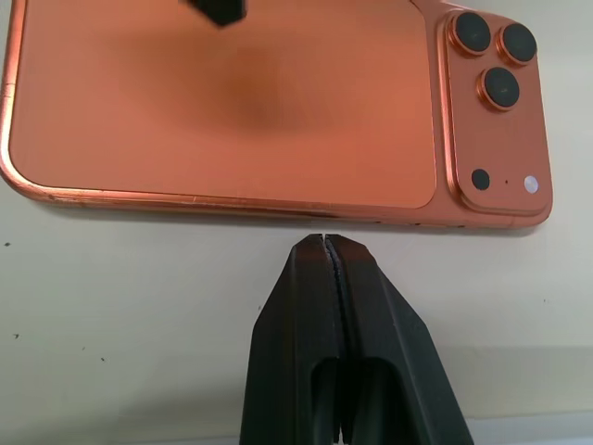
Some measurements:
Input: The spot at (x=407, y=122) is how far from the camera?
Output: 11.1 centimeters
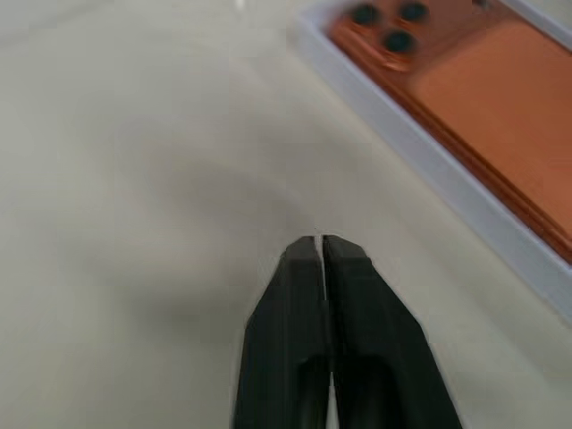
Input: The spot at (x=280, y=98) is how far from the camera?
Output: 15.9 centimeters
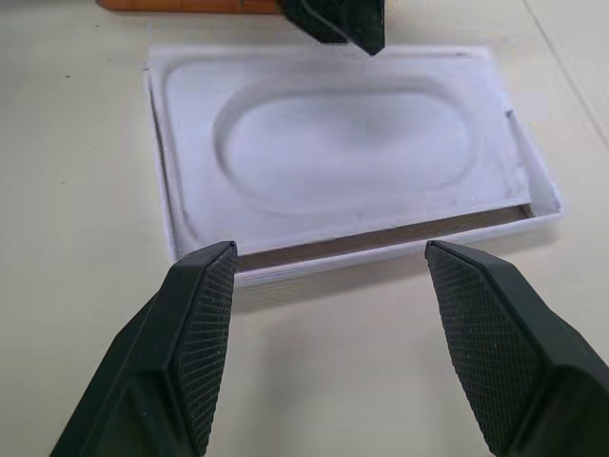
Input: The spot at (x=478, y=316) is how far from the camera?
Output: 7.4 centimeters
